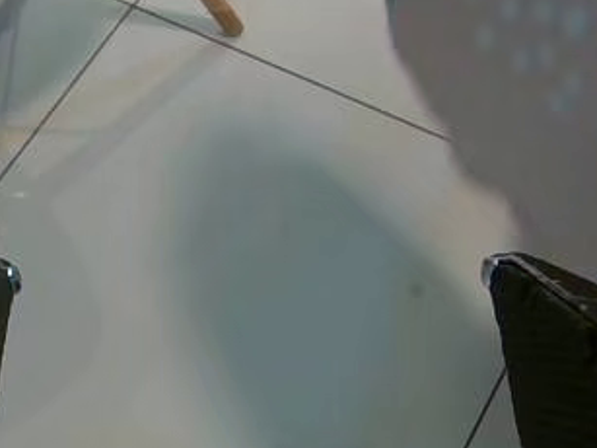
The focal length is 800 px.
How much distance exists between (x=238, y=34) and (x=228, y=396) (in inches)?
17.85

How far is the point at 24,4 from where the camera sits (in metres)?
1.070

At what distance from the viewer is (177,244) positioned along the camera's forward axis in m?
0.913

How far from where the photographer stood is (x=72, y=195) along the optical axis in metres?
0.946

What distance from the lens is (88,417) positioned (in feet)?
2.780

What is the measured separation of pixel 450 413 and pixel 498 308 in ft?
2.455

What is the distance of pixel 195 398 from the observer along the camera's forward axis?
0.850 m

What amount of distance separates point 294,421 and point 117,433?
0.611 ft

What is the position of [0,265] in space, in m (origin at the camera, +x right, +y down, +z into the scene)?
(-0.041, 0.006, 0.108)

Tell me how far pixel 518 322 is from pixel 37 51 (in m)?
1.031

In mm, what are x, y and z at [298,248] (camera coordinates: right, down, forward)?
(-3, 26, 901)

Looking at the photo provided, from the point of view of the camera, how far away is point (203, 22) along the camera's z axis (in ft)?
3.378

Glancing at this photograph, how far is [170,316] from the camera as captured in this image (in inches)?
34.75

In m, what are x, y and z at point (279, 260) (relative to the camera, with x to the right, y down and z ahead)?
(-0.024, 0.039, 0.898)

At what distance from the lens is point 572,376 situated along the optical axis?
0.092 m

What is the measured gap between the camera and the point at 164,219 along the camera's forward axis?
3.035 feet

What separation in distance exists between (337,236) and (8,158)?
0.420m

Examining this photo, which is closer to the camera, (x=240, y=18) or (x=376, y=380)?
(x=376, y=380)

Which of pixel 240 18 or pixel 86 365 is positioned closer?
pixel 86 365

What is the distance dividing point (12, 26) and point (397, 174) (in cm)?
55.8
